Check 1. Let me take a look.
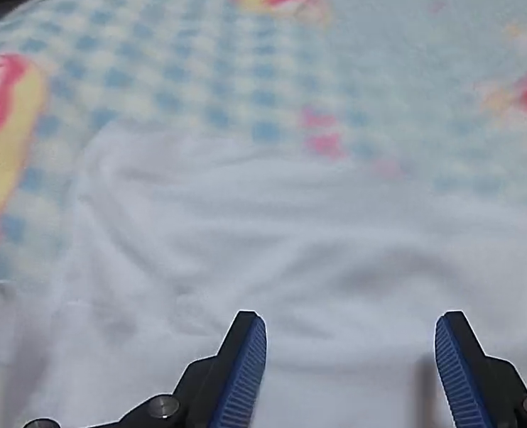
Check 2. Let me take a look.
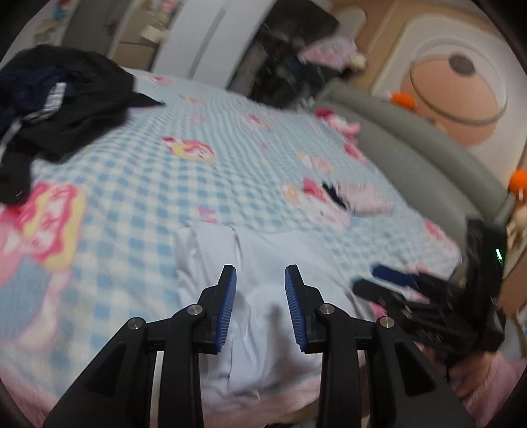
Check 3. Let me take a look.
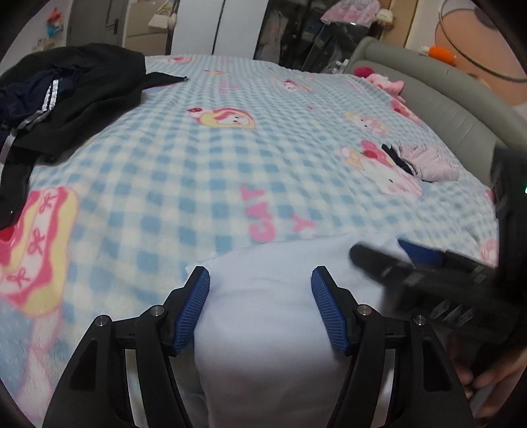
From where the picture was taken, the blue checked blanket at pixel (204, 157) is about 8 inches away.
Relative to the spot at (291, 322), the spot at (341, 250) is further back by 2 inches.
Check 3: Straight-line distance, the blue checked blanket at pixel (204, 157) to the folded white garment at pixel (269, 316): 7 inches.
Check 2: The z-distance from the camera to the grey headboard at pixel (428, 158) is 29 inches.
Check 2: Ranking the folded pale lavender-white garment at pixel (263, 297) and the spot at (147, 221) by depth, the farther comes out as the spot at (147, 221).
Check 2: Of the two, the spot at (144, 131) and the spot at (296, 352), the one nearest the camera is the spot at (296, 352).
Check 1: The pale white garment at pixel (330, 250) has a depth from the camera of 6 inches.
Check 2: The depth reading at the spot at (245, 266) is 7 inches.
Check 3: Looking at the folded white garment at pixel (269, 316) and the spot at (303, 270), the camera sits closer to the folded white garment at pixel (269, 316).
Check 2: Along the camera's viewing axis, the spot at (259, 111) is 42 inches out.
